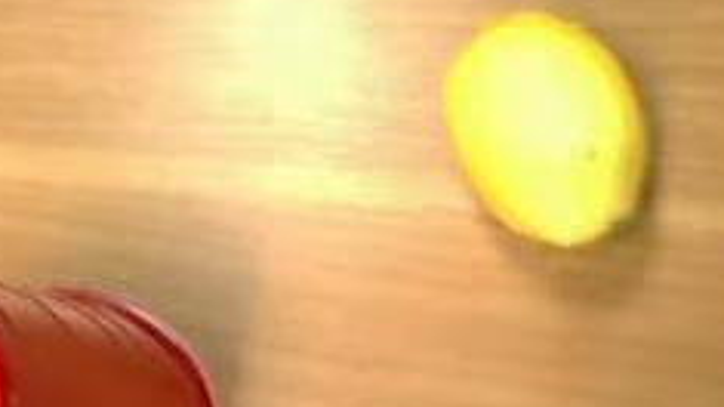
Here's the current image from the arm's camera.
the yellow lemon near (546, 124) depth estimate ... 303 millimetres
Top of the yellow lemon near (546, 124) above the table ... 46 millimetres
